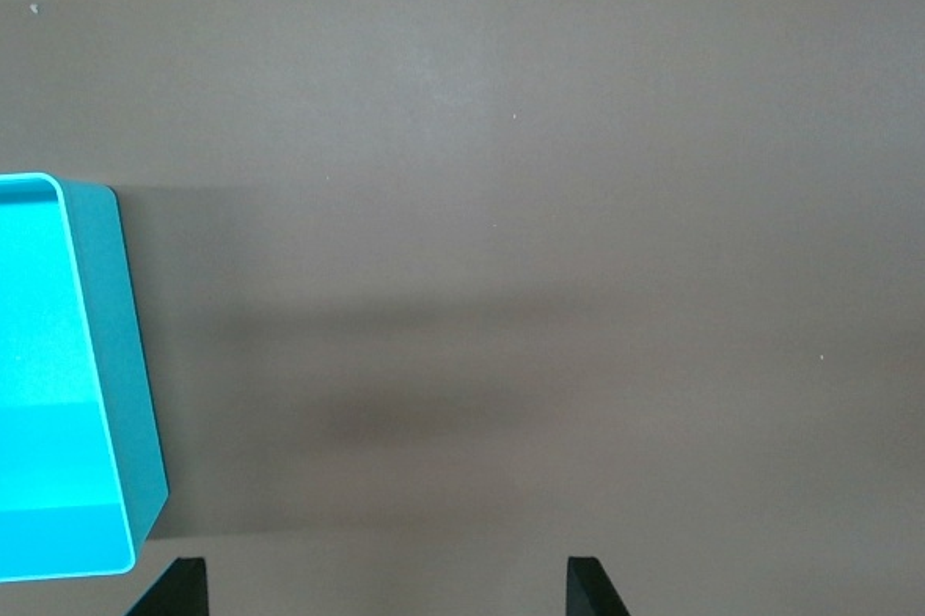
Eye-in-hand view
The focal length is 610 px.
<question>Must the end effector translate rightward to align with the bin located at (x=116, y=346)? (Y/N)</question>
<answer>N</answer>
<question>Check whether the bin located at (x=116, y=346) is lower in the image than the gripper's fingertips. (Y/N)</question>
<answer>N</answer>
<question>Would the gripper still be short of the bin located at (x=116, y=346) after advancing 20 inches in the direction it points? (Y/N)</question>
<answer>N</answer>
